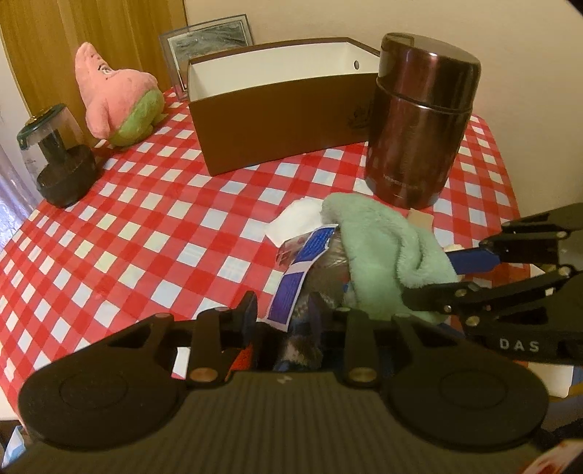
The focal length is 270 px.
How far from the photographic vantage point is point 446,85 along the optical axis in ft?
0.607

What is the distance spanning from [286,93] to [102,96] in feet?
1.097

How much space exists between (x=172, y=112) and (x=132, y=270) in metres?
0.390

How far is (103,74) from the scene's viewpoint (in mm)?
364

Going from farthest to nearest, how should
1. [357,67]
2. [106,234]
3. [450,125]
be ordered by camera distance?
1. [357,67]
2. [106,234]
3. [450,125]

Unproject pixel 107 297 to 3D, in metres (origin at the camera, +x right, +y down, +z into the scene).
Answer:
(-0.201, 0.075, 0.257)

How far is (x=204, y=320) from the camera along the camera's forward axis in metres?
0.090

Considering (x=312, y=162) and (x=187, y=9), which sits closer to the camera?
(x=312, y=162)

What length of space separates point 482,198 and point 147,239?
1.523ft

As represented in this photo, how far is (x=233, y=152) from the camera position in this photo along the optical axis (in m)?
0.350

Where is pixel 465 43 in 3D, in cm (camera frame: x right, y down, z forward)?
(38.8, -40.2, 37.4)

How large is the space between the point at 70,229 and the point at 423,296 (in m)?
0.456

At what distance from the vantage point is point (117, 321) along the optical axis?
239 mm

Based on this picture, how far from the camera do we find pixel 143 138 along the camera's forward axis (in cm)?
45.7

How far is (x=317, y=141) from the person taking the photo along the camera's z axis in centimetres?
37.7

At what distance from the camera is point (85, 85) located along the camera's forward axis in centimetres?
35.9

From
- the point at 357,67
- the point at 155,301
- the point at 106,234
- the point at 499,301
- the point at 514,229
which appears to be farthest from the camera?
the point at 357,67

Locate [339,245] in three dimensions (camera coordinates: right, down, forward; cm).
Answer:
(4.0, 1.0, 19.2)

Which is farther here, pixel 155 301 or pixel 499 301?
pixel 155 301

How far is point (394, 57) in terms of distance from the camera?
7.83 inches

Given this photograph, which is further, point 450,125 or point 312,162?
point 312,162

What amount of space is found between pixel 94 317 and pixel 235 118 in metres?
0.290

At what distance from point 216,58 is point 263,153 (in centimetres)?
25.9
